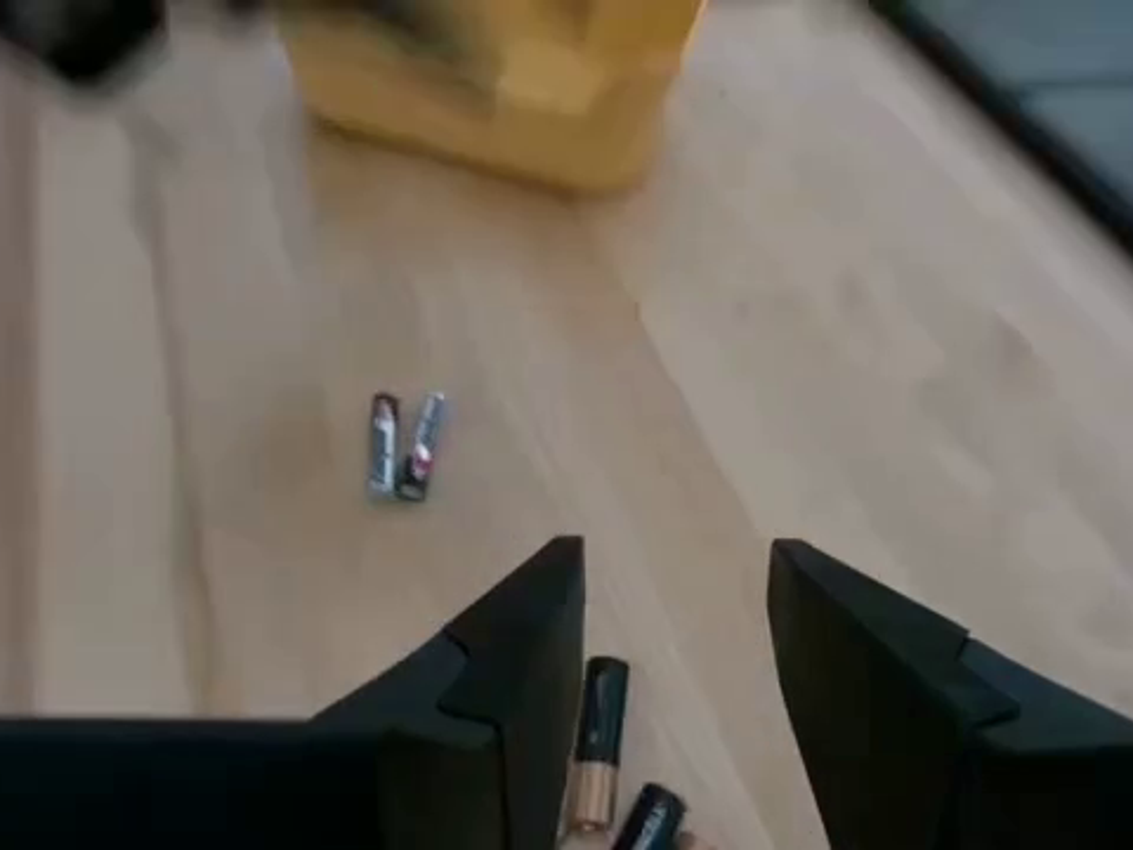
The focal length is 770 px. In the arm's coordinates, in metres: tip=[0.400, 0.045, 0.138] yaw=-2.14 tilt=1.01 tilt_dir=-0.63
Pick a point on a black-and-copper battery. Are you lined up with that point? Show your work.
Black-and-copper battery: at (607, 674)
Spot straight below the gripper: (599, 790)
Gap right in the image ≈ 0.002 m
Gap up in the image ≈ 0.032 m
Image right, in the arm's axes = (cos(yaw), sin(yaw)) = (cos(-2.14), sin(-2.14)) = (-0.539, -0.842)
Image up, in the arm's axes = (-sin(yaw), cos(yaw)) = (0.842, -0.539)
Move = gap right · image right + gap up · image up = 0.002 · (-0.539, -0.842) + 0.032 · (0.842, -0.539) = (0.026, -0.019) m
New position = tip + move = (0.400, 0.045) + (0.026, -0.019) = (0.426, 0.026) m
Distance to move = √(0.026² + (-0.019)²) = 0.032 m
Lined up (within 0.02 m)? 0.032 ≥ 0.02, so no
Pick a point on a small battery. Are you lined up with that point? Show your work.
Small battery: at (385, 404)
Spot straight below the gripper: (599, 790)
Gap right in the image ≈ -0.081 m
Gap up in the image ≈ 0.126 m
Image right, in the arm's axes = (cos(yaw), sin(yaw)) = (cos(-2.14), sin(-2.14)) = (-0.539, -0.842)
Image up, in the arm's axes = (-sin(yaw), cos(yaw)) = (0.842, -0.539)
Move = gap right · image right + gap up · image up = -0.081 · (-0.539, -0.842) + 0.126 · (0.842, -0.539) = (0.150, 0.000) m
New position = tip + move = (0.400, 0.045) + (0.150, 0.000) = (0.550, 0.045) m
Distance to move = √(0.150² + 0.000²) = 0.150 m
Lined up (within 0.02 m)? 0.150 ≥ 0.02, so no
